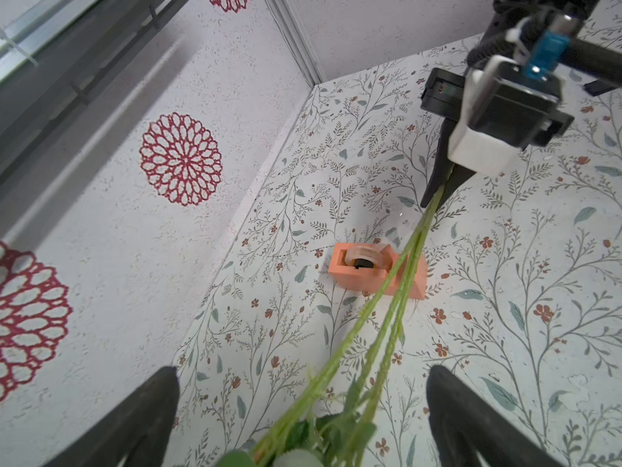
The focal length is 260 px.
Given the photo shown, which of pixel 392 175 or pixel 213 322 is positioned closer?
pixel 392 175

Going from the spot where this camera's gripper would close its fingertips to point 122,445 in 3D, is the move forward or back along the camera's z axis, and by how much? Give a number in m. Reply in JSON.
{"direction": "back", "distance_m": 0.030}

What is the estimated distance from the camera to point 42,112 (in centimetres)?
29.5

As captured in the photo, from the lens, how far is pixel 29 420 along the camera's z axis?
1.164 ft

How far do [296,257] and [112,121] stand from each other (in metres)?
0.36

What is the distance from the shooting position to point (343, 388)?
324 mm

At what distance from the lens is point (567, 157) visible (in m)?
0.33

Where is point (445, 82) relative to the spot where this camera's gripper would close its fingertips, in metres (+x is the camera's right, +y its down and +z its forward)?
(0.112, -0.166, 0.119)

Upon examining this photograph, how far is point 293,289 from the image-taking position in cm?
43.9

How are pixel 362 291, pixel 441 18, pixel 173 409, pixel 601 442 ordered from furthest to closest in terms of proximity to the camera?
pixel 441 18
pixel 362 291
pixel 601 442
pixel 173 409

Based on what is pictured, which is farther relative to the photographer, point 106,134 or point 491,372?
point 106,134

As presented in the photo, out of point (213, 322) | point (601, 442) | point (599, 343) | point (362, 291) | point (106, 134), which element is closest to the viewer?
point (601, 442)

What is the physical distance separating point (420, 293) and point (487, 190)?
16.6cm

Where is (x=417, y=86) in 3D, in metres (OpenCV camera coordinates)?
(0.216, -0.282, 0.531)

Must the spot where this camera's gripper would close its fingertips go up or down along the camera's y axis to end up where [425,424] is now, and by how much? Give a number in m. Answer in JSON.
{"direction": "down", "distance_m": 0.133}

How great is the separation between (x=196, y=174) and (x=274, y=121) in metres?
0.27

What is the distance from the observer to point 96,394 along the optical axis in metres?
0.41

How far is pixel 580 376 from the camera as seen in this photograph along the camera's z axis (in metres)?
0.23

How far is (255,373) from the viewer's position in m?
0.40

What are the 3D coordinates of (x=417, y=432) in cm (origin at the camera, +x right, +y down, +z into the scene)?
(10.9, 19.0, 26.8)

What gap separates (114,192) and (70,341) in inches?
8.68

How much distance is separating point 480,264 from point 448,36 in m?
0.55

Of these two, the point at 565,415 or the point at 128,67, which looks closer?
the point at 565,415

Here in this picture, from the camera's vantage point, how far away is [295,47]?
2.405 ft

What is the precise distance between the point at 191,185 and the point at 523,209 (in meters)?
0.54

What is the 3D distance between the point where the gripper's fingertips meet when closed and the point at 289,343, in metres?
0.32

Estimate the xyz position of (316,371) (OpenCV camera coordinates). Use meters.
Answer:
(0.006, 0.173, 0.353)
